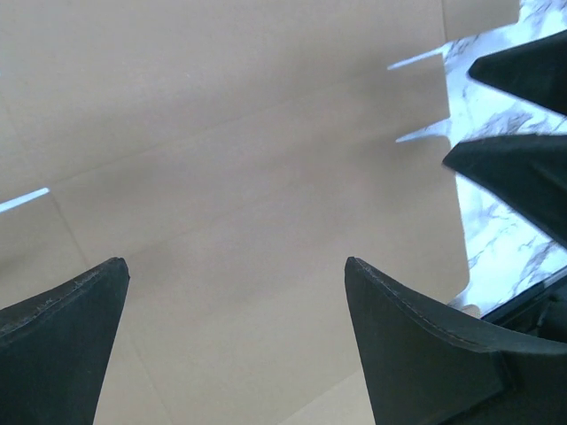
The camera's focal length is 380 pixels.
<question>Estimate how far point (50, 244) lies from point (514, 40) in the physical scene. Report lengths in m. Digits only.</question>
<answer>0.430</answer>
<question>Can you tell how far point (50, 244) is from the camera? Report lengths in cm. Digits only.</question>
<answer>21.0</answer>
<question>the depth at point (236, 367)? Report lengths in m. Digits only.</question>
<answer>0.291</answer>
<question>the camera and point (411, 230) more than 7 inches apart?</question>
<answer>yes</answer>
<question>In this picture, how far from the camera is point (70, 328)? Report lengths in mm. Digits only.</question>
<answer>97</answer>
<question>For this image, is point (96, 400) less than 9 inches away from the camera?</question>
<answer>yes</answer>
